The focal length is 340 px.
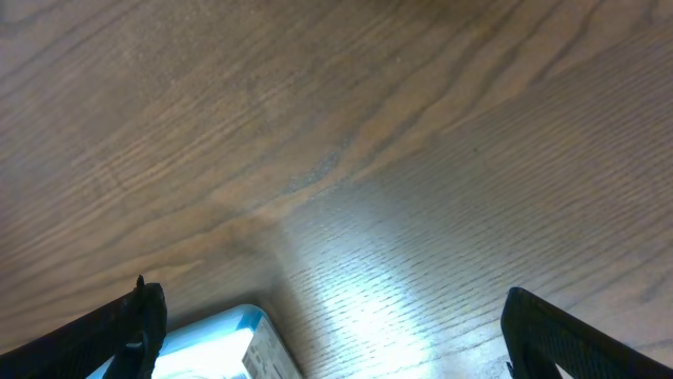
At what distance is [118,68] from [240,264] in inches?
7.20

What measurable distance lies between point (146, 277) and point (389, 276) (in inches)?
8.36

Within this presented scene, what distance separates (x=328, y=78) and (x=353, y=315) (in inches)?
7.43

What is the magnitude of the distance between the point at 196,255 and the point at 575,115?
307mm

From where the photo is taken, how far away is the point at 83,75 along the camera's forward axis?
0.270 meters

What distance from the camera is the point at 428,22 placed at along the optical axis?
0.755ft

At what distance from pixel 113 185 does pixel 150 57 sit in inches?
4.40

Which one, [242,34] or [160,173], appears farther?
[160,173]

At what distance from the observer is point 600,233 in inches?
9.56

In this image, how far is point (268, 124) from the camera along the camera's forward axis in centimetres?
25.9

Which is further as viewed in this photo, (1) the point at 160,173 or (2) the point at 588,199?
(1) the point at 160,173

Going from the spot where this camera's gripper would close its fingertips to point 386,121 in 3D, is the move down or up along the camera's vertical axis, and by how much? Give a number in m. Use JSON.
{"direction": "up", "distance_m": 0.083}

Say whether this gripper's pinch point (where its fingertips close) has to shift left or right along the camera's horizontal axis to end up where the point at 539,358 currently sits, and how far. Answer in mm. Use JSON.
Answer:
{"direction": "right", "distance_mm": 50}

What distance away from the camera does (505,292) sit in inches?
10.27

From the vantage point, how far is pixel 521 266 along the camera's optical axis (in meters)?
0.255

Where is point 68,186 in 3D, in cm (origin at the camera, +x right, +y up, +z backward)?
(-22.8, 0.1, -29.2)

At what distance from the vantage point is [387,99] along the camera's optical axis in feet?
0.800

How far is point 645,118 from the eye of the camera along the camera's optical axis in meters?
0.225

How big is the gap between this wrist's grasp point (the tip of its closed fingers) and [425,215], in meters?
0.177

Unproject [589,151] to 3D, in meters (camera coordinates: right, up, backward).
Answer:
(0.177, 0.026, -0.233)

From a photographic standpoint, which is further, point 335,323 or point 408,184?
point 335,323

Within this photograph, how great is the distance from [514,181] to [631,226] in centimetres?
8.7

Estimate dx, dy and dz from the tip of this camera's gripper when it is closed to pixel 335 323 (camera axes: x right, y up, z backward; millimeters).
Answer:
(2, -79, -190)

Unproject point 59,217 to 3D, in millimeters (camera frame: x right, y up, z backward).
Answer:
(-243, -26, -299)

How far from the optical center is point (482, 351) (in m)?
0.273
